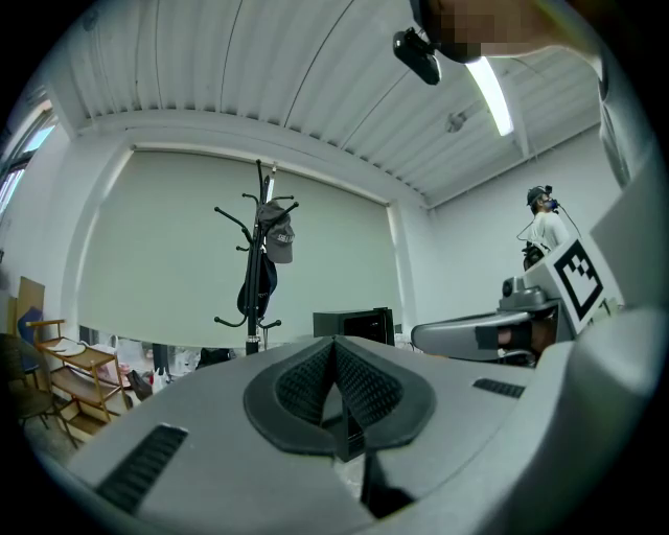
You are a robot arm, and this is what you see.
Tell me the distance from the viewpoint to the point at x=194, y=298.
3.1 feet.
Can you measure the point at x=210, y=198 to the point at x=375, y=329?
5.7 feet.
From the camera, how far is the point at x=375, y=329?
3.3 feet.
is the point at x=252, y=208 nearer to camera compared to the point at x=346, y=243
Yes.
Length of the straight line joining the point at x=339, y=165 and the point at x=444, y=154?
4.9 feet.
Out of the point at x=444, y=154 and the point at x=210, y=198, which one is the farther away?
The point at x=444, y=154.
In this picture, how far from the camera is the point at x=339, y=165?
5.7 feet.
